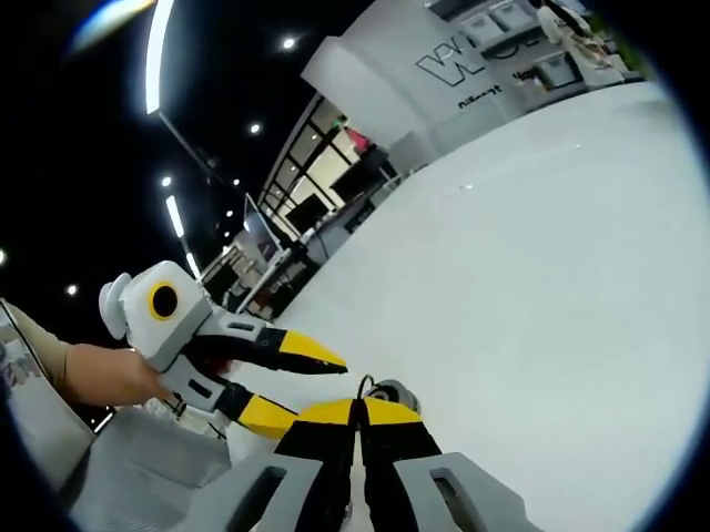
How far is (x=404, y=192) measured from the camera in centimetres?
79.3

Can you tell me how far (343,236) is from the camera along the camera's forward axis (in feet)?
6.792

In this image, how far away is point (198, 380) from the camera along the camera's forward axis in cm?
11.9

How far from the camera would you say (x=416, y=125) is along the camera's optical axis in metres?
1.794

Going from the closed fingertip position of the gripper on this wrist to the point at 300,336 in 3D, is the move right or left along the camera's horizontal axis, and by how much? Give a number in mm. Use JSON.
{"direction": "left", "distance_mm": 45}

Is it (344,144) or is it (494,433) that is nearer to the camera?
(494,433)

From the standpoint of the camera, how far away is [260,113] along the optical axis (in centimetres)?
231.4

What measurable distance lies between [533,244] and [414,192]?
0.558 metres

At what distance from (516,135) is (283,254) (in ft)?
2.561

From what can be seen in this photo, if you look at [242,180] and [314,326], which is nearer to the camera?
[314,326]

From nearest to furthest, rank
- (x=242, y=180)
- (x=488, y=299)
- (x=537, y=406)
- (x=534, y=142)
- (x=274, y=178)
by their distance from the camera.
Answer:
(x=537, y=406), (x=488, y=299), (x=534, y=142), (x=242, y=180), (x=274, y=178)

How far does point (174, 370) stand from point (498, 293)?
25.4cm

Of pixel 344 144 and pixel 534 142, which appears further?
pixel 344 144

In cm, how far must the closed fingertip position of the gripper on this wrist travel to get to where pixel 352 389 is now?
8.4

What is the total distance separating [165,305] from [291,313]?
44.7cm

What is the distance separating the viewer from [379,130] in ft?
6.635

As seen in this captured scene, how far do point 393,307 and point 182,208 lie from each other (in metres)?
3.574

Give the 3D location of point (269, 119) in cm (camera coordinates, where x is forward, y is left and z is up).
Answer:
(252.4, 123.7, 224.3)

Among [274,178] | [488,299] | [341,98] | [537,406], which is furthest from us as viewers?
[274,178]

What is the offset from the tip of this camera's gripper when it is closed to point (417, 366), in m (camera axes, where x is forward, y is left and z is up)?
(0.045, -0.042, -0.005)

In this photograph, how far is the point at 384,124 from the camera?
1951mm

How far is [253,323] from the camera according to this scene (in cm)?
16.8

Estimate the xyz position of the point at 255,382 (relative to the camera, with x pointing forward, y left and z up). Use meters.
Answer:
(0.371, 0.187, -0.189)

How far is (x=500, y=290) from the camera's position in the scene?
6.44 inches

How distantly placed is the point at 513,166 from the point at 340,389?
17.36 inches

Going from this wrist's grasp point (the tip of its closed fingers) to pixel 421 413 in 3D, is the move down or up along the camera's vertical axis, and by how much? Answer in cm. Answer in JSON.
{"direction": "down", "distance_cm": 2.7}

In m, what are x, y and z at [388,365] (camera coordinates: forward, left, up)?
(0.194, -0.027, -0.074)
